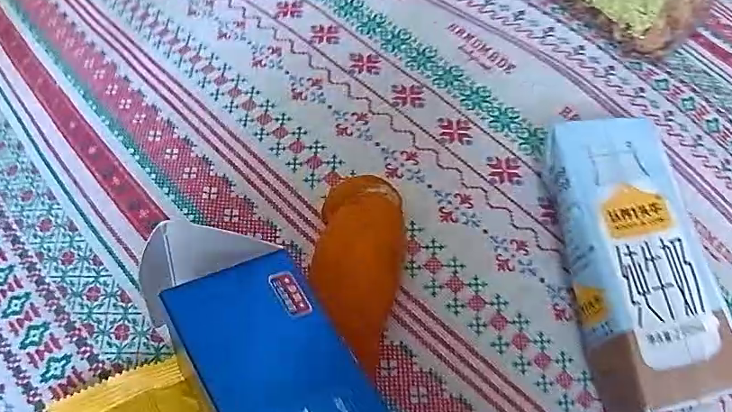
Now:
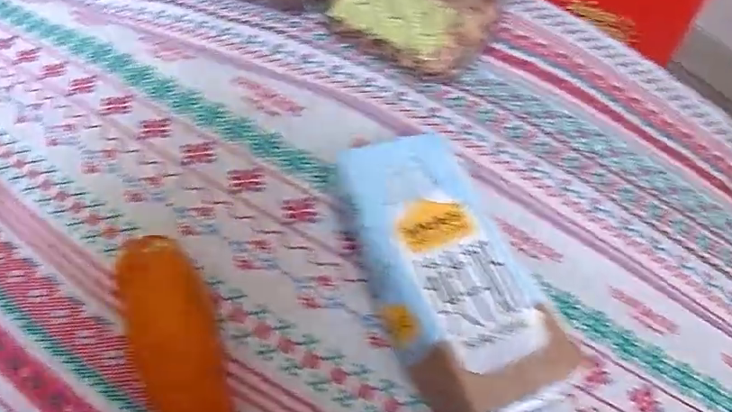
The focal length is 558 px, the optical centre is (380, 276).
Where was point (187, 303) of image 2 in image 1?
[389, 247]
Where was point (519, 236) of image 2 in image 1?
[704, 234]
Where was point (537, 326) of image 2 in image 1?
[712, 332]
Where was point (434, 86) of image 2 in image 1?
[641, 65]
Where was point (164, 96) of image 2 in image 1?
[374, 31]
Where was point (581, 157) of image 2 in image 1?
out of view
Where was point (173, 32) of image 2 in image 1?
out of view
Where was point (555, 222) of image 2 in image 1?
out of view
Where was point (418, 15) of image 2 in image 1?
out of view
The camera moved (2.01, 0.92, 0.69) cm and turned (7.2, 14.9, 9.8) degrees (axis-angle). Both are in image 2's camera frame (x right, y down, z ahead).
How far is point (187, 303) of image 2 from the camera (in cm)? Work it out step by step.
Same point in image 1: (389, 247)
Lens distortion: too large to triangulate
Estimated depth ≈ 17.9 cm
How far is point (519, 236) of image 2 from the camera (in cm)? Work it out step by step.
Same point in image 1: (704, 234)
Lens distortion: too large to triangulate
Estimated depth ≈ 25.5 cm
